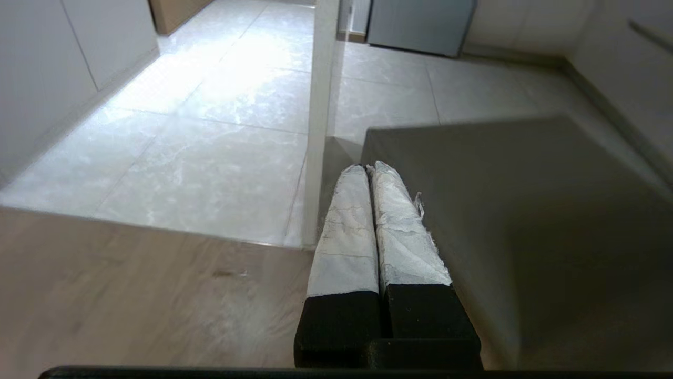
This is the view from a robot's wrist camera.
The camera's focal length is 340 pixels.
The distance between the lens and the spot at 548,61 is 230.6 centimetres.
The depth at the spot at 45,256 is 93.8 centimetres.
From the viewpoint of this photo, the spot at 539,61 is 231.3 centimetres away.
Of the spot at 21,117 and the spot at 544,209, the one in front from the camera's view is the spot at 544,209.
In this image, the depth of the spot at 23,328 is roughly 80.8 centimetres.
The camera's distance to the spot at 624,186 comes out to 50.1 centimetres.
